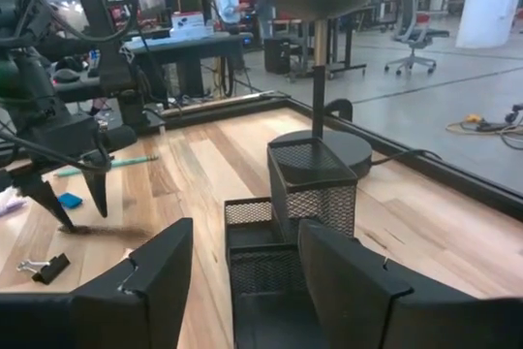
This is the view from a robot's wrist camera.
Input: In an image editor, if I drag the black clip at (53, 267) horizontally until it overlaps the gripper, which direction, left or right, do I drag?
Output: Right
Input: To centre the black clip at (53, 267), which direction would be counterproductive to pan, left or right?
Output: Right
